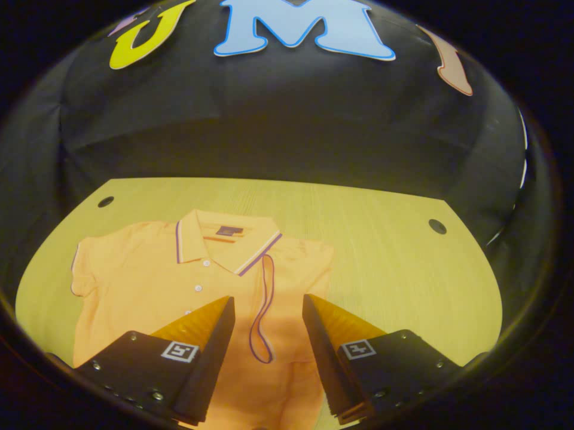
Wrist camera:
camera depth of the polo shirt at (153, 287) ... 187 mm
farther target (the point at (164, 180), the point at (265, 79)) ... The point at (164, 180)
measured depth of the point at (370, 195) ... 426 mm
